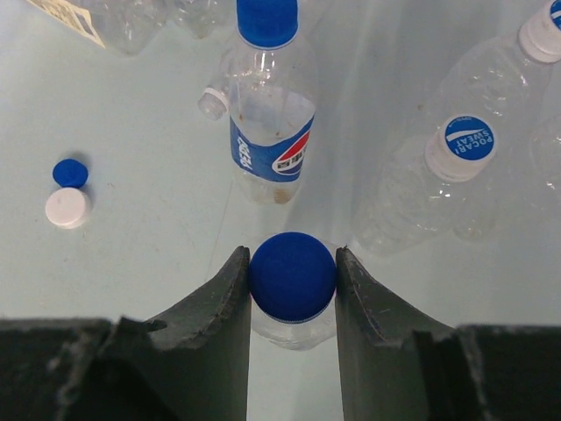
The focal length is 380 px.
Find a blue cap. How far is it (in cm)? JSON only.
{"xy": [292, 275], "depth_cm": 12.4}
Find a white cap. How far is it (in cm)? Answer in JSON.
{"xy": [67, 203], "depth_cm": 36.8}
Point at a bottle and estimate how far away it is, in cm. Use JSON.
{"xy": [119, 24], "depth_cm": 40.1}
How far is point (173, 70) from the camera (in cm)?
43.1
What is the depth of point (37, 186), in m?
0.381
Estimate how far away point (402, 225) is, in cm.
26.0
